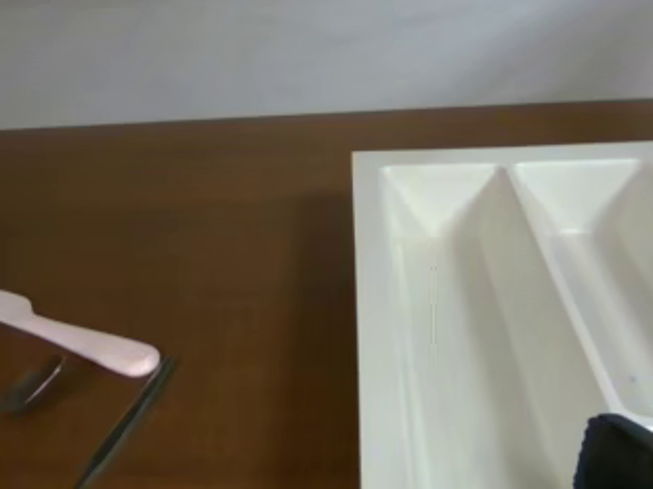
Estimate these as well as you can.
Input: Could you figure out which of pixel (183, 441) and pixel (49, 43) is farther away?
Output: The more distant is pixel (49, 43).
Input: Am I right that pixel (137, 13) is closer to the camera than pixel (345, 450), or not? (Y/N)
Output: N
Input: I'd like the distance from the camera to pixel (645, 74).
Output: 0.597 metres or so.
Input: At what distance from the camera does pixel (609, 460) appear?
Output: The depth is 0.093 metres.
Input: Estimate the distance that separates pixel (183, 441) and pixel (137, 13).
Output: Approximately 0.393 metres.
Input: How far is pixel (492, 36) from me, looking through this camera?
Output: I'd estimate 0.578 metres.
